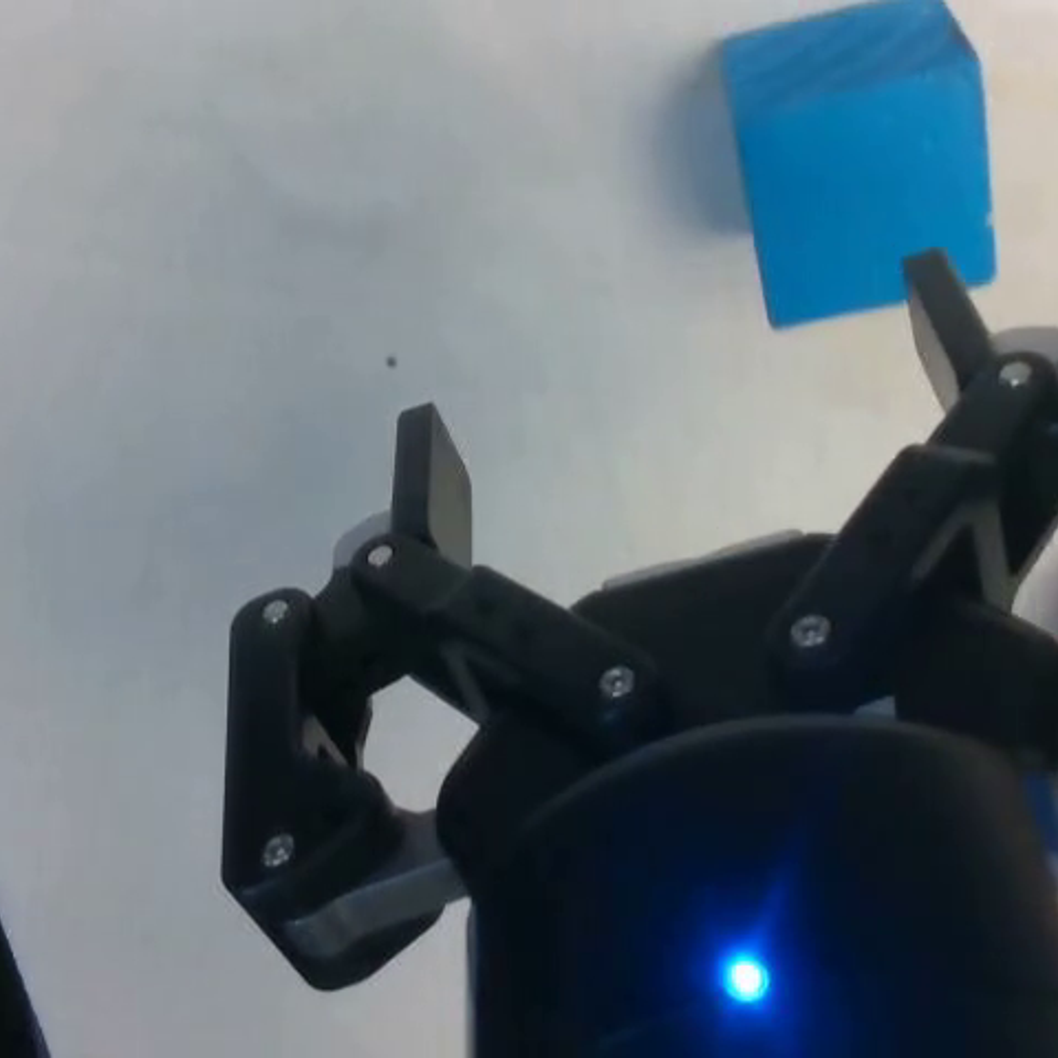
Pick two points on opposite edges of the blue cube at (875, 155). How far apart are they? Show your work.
Actual size ≈ 4.7 cm
Edges: (743, 180), (983, 135)
Size in the image = √((983 - 743)² + (180 - 135)²) = 244 px
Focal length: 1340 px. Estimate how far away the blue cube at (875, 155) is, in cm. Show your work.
Distance from the camera = focal length · actual size / size in the image = 1340 · 4.7 / 244 = 25.8 cm
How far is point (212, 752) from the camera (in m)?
0.474
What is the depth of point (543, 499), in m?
0.394
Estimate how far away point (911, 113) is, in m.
0.266
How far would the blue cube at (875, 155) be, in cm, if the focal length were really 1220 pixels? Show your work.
Distance from the camera = focal length · actual size / size in the image = 1220 · 4.7 / 244 = 23.5 cm
